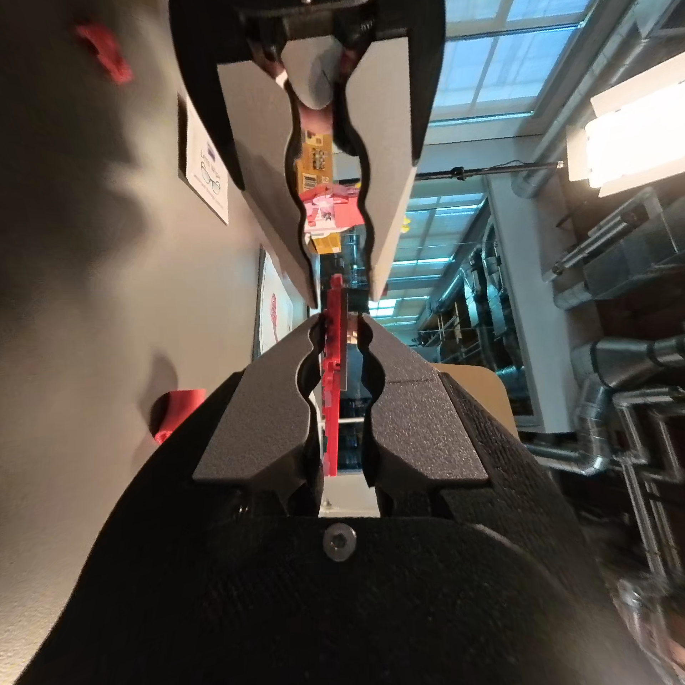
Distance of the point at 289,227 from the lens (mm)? 129 mm.
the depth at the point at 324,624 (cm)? 4.1 cm.
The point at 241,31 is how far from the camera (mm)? 101 mm.
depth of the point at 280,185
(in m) 0.121 m.
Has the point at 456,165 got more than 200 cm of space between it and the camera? Yes.
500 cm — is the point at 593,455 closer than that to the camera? Yes.
